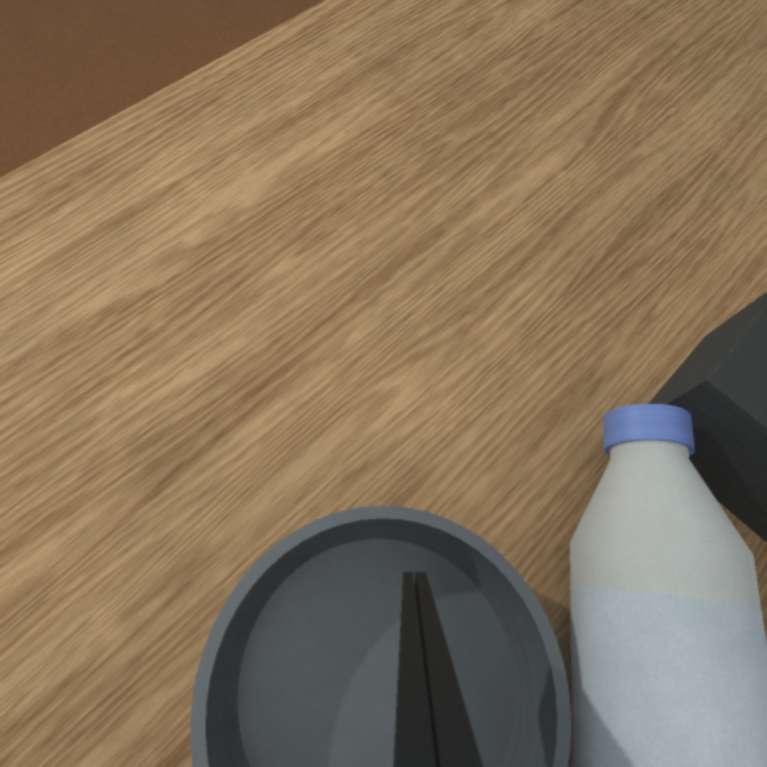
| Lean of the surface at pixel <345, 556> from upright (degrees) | 90 |
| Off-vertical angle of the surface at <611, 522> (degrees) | 28 |
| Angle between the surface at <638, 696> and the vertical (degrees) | 47 |
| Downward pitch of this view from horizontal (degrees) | 67 |
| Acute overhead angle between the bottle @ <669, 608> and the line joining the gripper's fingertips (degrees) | 82 |
